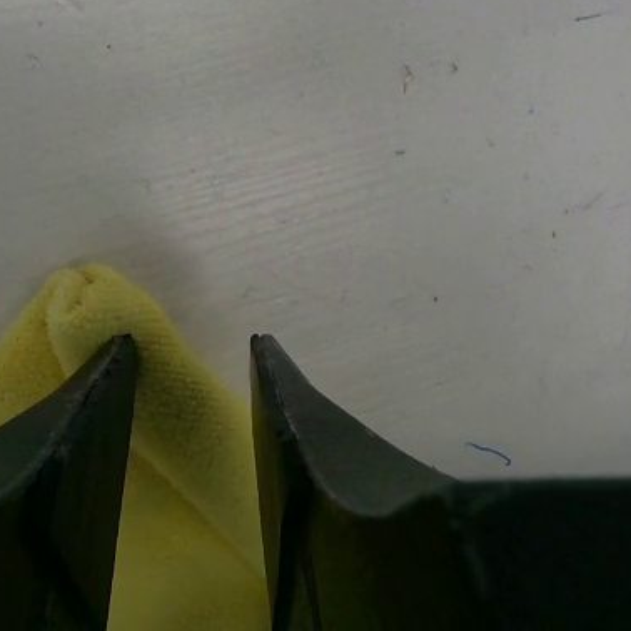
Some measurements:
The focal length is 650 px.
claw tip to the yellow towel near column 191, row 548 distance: 72 mm
